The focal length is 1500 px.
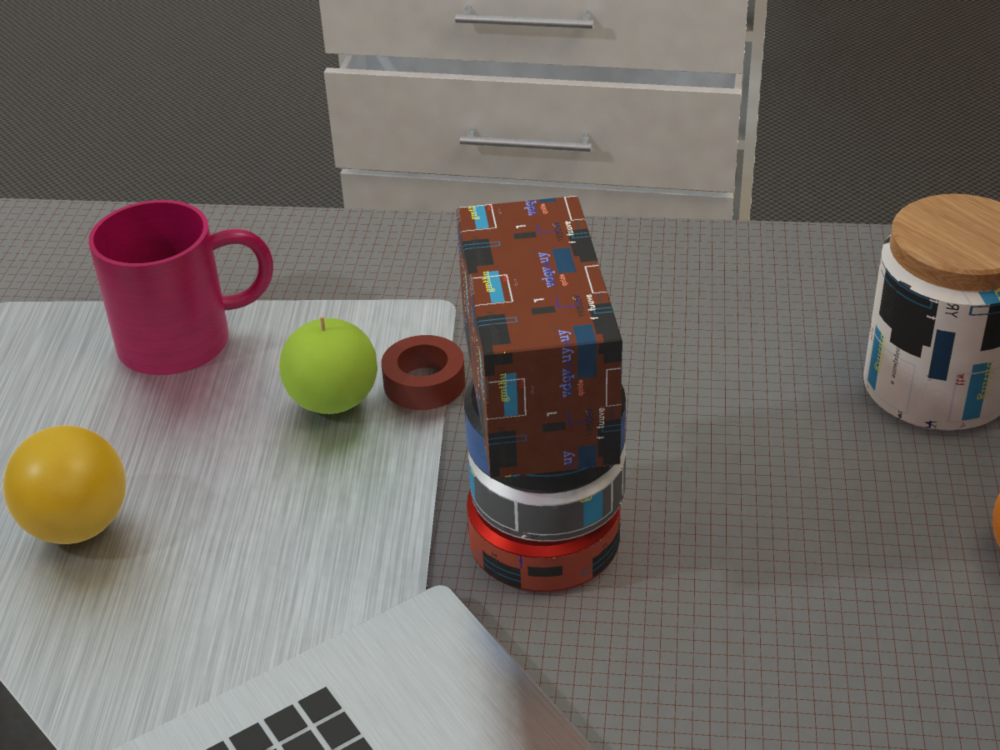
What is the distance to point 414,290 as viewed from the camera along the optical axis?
1.041 m

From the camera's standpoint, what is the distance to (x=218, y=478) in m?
0.896

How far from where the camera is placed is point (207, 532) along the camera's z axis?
86.1 cm

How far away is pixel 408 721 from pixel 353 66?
142.4 cm

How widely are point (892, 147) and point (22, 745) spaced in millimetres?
2616

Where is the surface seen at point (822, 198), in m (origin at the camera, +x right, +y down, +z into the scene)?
(0.605, -0.331, 2.821)

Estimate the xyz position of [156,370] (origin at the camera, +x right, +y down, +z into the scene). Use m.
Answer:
(-0.222, -0.003, 0.972)

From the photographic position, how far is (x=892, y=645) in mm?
782

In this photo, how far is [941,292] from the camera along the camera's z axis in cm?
84.6

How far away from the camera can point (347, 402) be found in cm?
91.5

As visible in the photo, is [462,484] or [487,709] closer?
[487,709]

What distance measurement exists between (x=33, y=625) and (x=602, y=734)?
0.313 meters

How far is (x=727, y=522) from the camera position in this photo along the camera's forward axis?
855mm

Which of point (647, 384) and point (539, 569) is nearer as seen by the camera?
point (539, 569)

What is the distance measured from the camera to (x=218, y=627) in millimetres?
804

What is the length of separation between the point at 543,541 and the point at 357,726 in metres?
0.138
